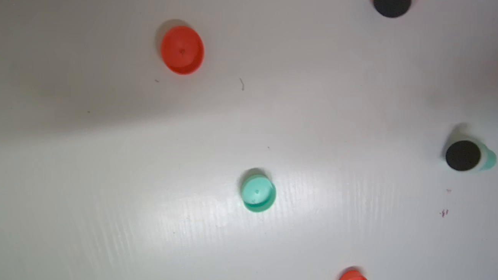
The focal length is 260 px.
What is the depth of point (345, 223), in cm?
21.8
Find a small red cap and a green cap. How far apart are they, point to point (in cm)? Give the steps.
Small red cap: at (183, 49), depth ≈ 16.1 cm
Green cap: at (256, 191), depth ≈ 19.4 cm
Offset in the image plane ≈ 10.1 cm
Depth offset = 19.4 - 16.1 = 3.3 cm
Total distance = √(offset in the image plane² + depth offset²) = √(10.1² + 3.3²) = 10.6 cm
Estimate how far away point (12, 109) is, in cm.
15.5
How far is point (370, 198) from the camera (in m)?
0.22
